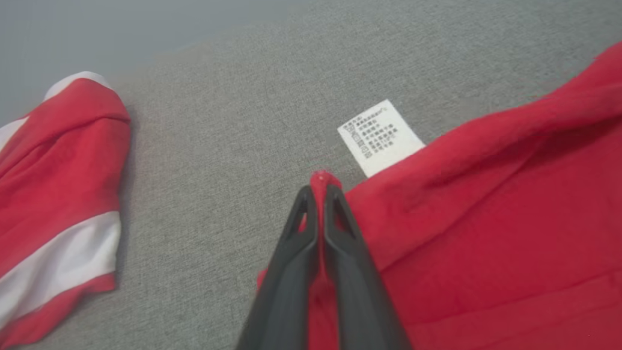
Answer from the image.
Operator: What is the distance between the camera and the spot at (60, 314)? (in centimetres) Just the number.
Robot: 16.6
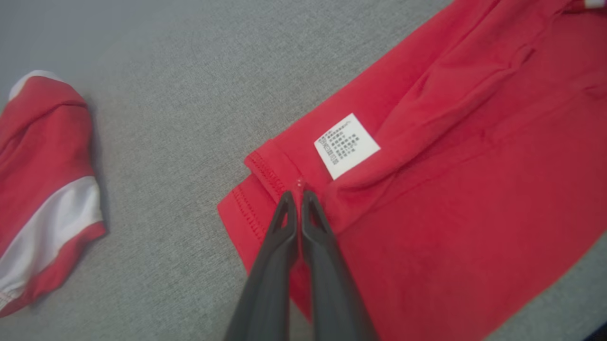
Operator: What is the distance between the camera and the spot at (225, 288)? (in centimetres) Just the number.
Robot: 13.4
